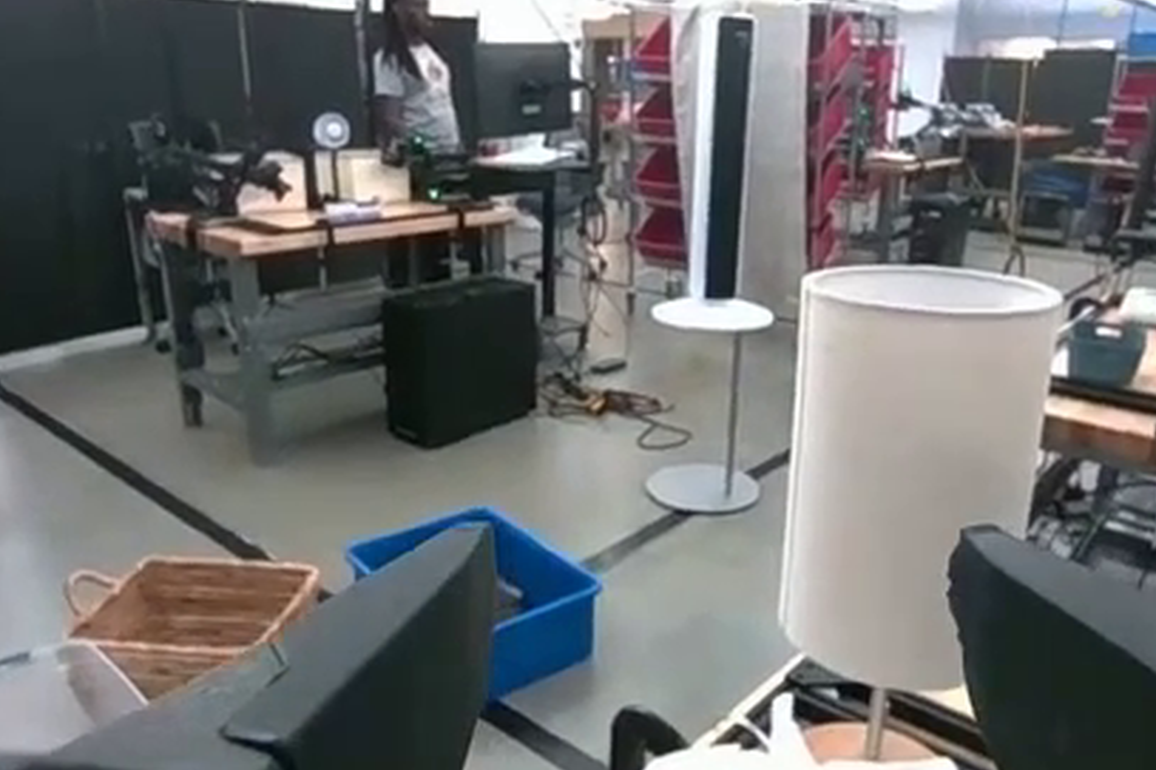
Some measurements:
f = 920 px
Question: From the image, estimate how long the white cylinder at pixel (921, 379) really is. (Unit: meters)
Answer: 0.264 m

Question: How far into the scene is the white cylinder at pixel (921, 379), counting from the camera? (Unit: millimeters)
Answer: 514 mm

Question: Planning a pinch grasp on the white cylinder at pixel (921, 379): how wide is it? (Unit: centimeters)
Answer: 14.1 cm

